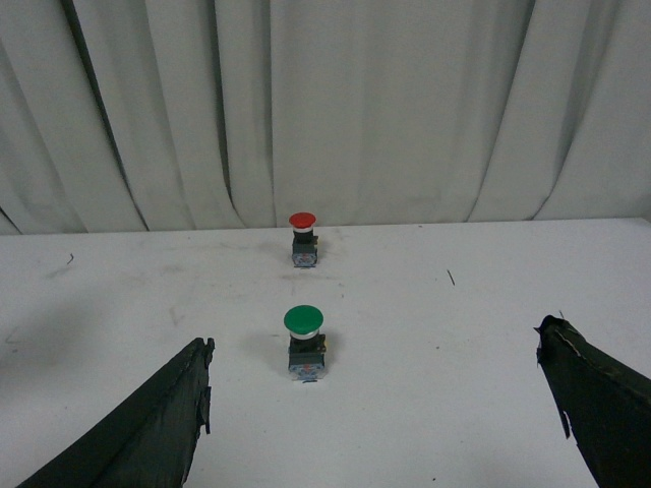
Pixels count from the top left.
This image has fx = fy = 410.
Determine how far the end effector tips are from the green button. Report lengths in meters. No need to be exact.
0.29 meters.
